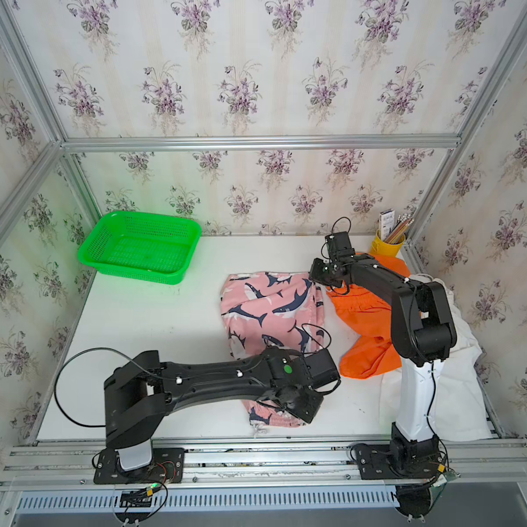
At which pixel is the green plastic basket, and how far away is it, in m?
(149, 247), 1.187 m
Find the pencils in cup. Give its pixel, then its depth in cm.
(392, 229), 108.6 cm
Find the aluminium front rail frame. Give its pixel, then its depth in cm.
(45, 481), 73.0 cm
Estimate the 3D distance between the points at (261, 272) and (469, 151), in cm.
73.4
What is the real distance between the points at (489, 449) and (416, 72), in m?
0.98
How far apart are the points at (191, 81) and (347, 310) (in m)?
0.80
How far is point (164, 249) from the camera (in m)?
1.19
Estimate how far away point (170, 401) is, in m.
0.43
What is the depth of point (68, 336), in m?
1.01
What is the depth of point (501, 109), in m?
0.85
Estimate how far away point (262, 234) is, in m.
1.27
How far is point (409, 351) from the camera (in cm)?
56.1
